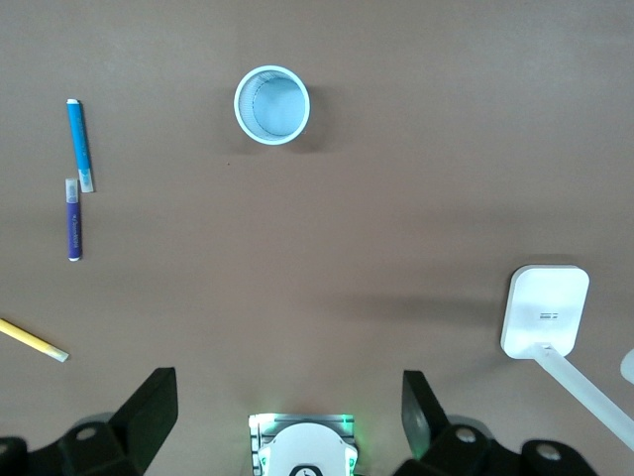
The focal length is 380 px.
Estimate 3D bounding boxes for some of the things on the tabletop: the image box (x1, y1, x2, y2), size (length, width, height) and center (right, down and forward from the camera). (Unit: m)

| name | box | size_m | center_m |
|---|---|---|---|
| light blue cup | [234, 65, 310, 145] | [0.091, 0.087, 0.083] | [-0.055, -0.172, 0.506] |

